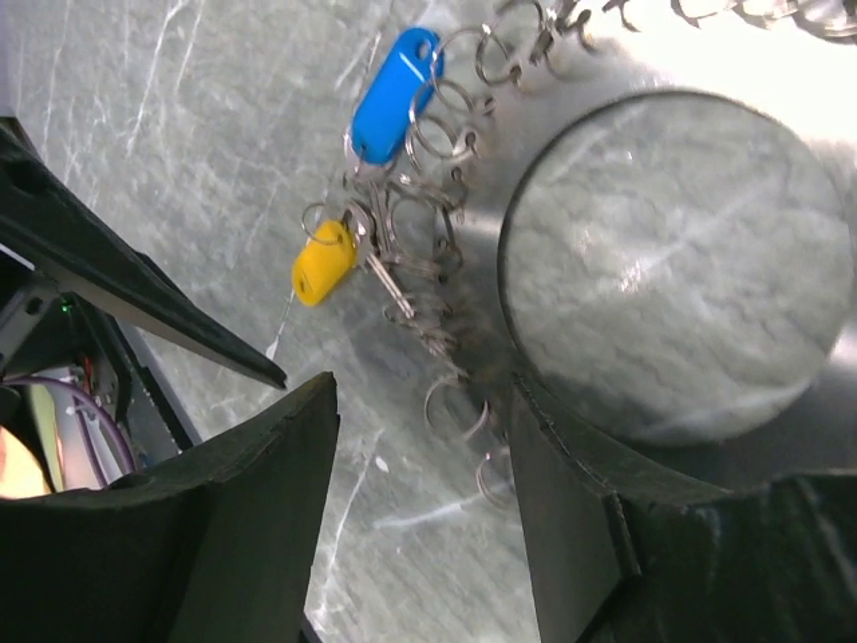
Ranking the blue key at <395, 93> and the yellow key at <326, 261> by distance from the camera, which comes out farther? Return JSON.
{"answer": "yellow key"}
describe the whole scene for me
Dark gripper fingers reach in from the bottom edge over a gray surface with white veins. A metal plate with a large round opening has many small rings along its edge, with tagged keys next to it. On the left there's a black pointed part, with some wiring below it.
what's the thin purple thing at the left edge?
It looks like a cable or wire.
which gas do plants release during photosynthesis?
Oxygen
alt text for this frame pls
A wrist-camera view of dark gripper fingers over small metal rings and colored key tags on a gray marbled surface.
